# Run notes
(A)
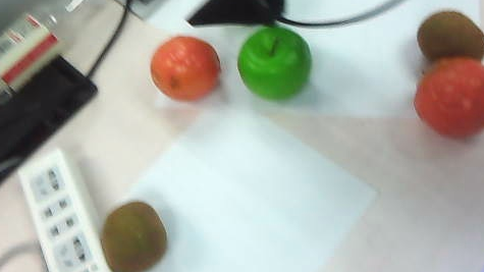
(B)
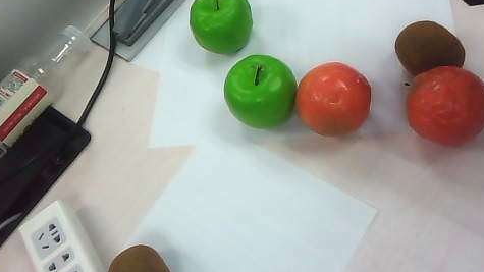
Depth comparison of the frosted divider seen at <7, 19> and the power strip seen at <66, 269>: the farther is the frosted divider.
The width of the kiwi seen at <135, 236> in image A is 2.4 inches.
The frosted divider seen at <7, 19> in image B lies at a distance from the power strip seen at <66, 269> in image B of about 12.9 inches.
